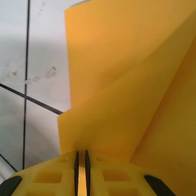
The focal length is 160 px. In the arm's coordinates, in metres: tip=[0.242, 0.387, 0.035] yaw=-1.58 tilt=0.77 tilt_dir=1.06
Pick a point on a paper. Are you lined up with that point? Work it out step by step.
Paper: at (132, 81)
Spot straight below the gripper: (86, 156)
Gap right in the picture ≈ 0.023 m
Gap up in the picture ≈ 0.044 m
Picture right, in the arm's axes = (cos(yaw), sin(yaw)) = (cos(-1.58), sin(-1.58)) = (-0.009, -1.000)
Picture up, in the arm's axes = (-sin(yaw), cos(yaw)) = (1.000, -0.009)
Move = gap right × picture right + gap up × picture up = 0.023 × (-0.009, -1.000) + 0.044 × (1.000, -0.009) = (0.044, -0.023) m
New position = tip + move = (0.242, 0.387) + (0.044, -0.023) = (0.286, 0.364) m
Length of the move = √(0.044² + (-0.023)²) = 0.050 m
Lined up (within 0.02 m)? 0.050 ≥ 0.02, so no
